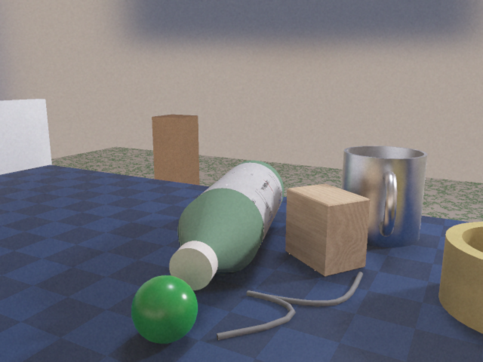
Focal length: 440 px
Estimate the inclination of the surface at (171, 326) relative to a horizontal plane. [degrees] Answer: 88
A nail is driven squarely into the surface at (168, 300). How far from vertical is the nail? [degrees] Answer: 49
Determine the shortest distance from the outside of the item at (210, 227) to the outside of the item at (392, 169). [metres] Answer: 0.062
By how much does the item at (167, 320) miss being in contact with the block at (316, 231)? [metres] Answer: 0.123
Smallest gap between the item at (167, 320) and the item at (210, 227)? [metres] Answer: 0.009
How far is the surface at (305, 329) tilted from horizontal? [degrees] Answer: 0
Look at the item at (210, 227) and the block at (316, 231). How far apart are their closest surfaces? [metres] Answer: 0.014
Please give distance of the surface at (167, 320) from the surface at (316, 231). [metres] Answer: 0.156
